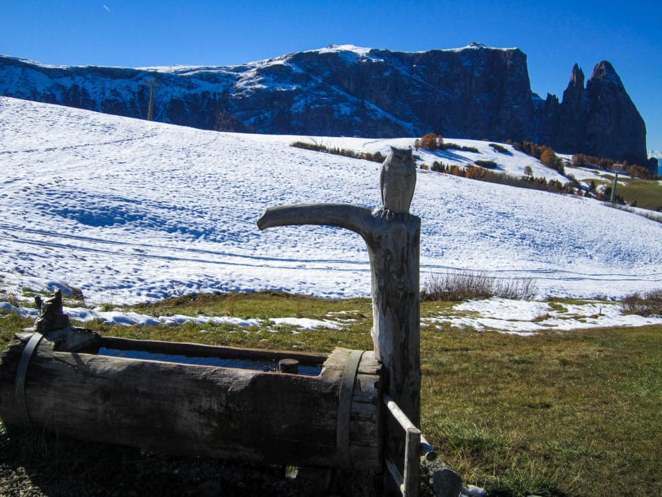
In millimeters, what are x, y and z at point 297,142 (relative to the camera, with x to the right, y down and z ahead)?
(-3483, -11071, 51406)

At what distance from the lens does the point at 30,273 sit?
528 inches

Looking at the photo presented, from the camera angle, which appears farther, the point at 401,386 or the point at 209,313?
the point at 209,313

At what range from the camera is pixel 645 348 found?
12344 millimetres

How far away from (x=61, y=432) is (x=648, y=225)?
51589 millimetres

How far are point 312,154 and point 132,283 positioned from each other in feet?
98.5

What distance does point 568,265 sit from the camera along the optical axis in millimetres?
30844

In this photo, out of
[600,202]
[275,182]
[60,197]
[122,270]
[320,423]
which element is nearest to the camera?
[320,423]

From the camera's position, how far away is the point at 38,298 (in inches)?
199

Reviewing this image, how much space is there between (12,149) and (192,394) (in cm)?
3023

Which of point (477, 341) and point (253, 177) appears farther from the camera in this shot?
point (253, 177)

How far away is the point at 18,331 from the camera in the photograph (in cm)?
774

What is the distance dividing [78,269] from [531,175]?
57245mm

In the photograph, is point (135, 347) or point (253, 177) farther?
point (253, 177)

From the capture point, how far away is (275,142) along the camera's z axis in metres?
48.1

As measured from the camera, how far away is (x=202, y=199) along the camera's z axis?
90.3ft

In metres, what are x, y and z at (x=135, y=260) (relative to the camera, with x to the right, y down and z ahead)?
(-6.99, 0.44, 17.62)

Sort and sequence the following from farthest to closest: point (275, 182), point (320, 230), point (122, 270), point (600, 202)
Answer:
point (600, 202)
point (275, 182)
point (320, 230)
point (122, 270)

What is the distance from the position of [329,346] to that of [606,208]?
4668cm

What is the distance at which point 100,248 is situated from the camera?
59.8ft

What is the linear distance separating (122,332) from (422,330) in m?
7.41

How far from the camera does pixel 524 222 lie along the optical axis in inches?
1444

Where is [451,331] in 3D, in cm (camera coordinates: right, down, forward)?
(333, 227, 1359)
